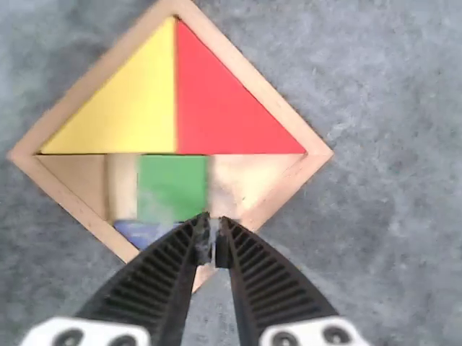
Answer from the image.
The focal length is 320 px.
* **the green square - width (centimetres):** 4
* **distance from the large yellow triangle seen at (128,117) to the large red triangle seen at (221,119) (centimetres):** 5
